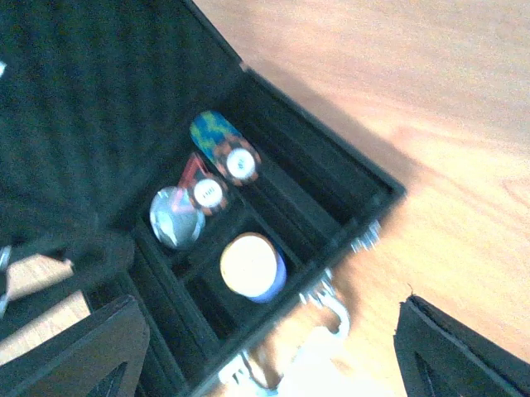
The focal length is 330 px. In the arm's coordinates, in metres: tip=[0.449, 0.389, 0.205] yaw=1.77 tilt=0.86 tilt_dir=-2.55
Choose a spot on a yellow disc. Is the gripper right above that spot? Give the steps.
Yellow disc: at (249, 265)
Spot straight below the gripper: (364, 311)
Gap right in the picture ≈ -0.090 m
Gap up in the picture ≈ 0.036 m
Picture right, in the arm's axes = (cos(yaw), sin(yaw)) = (cos(1.77), sin(1.77)) = (-0.198, 0.980)
Picture up, in the arm's axes = (-sin(yaw), cos(yaw)) = (-0.980, -0.198)
Move = gap right * picture right + gap up * picture up = -0.090 * (-0.198, 0.980) + 0.036 * (-0.980, -0.198) = (-0.017, -0.095) m
Target = tip + move = (0.449, 0.389) + (-0.017, -0.095) = (0.432, 0.294) m
Distance to move = sqrt((-0.017)^2 + (-0.095)^2) = 0.097 m
Lined up (within 0.02 m)? 0.097 >= 0.02, so no
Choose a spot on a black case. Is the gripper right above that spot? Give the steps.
Black case: at (108, 82)
Spot straight below the gripper: (364, 311)
Gap right in the picture ≈ -0.199 m
Gap up in the picture ≈ 0.199 m
Picture right, in the arm's axes = (cos(yaw), sin(yaw)) = (cos(1.77), sin(1.77)) = (-0.198, 0.980)
Picture up, in the arm's axes = (-sin(yaw), cos(yaw)) = (-0.980, -0.198)
Move = gap right * picture right + gap up * picture up = -0.199 * (-0.198, 0.980) + 0.199 * (-0.980, -0.198) = (-0.156, -0.234) m
Target = tip + move = (0.449, 0.389) + (-0.156, -0.234) = (0.293, 0.155) m
Distance to move = sqrt((-0.156)^2 + (-0.234)^2) = 0.281 m
Lined up (within 0.02 m)? 0.281 >= 0.02, so no
